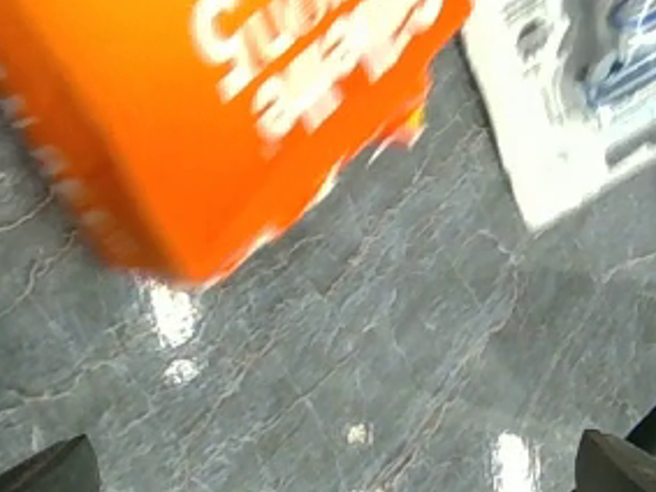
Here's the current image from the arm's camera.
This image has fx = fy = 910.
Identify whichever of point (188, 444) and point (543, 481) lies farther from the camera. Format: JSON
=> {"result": "point (543, 481)"}
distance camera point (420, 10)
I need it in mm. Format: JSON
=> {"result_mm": 194}
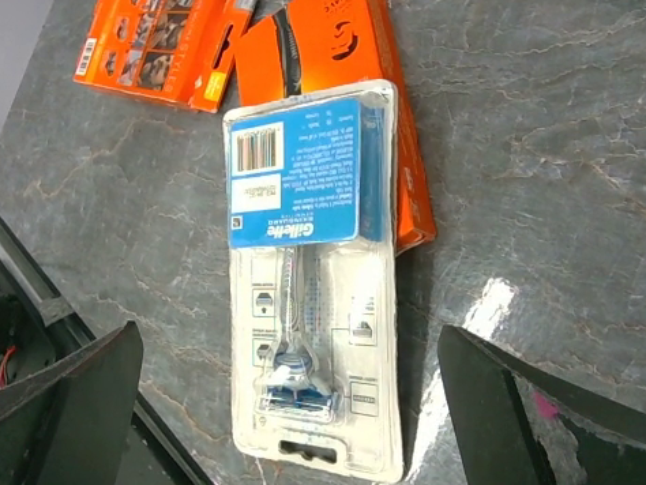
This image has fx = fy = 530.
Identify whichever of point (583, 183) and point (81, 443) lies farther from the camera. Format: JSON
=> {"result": "point (583, 183)"}
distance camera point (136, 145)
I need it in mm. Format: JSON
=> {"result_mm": 451}
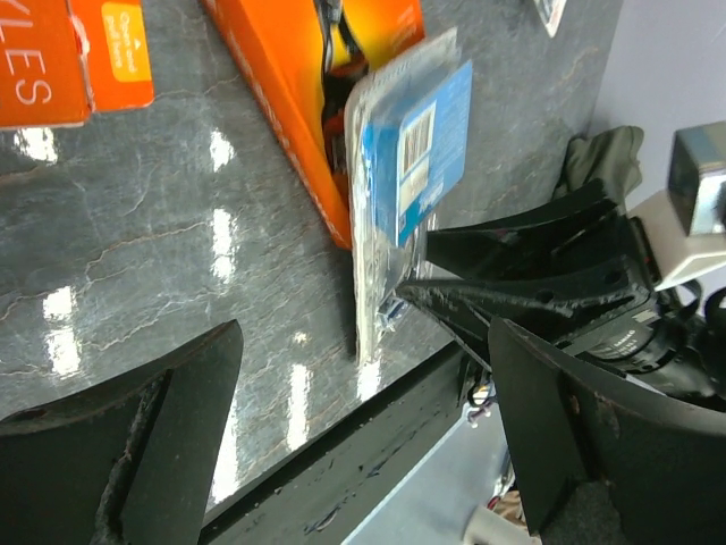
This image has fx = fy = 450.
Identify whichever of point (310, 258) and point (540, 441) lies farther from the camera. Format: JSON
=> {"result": "point (310, 258)"}
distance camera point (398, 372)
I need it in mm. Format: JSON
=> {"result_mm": 384}
